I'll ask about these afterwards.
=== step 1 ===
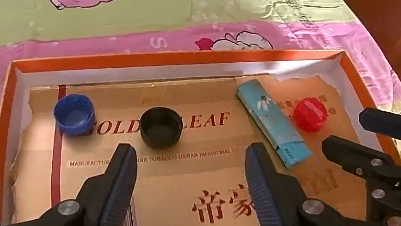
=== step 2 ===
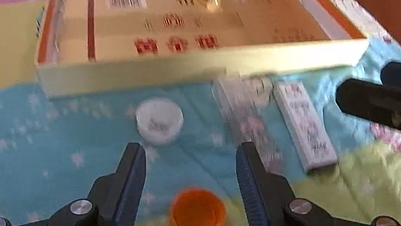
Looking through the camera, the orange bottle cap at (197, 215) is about 15 cm away.
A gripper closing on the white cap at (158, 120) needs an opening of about 3 cm.
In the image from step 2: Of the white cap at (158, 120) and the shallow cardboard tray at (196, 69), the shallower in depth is the white cap.
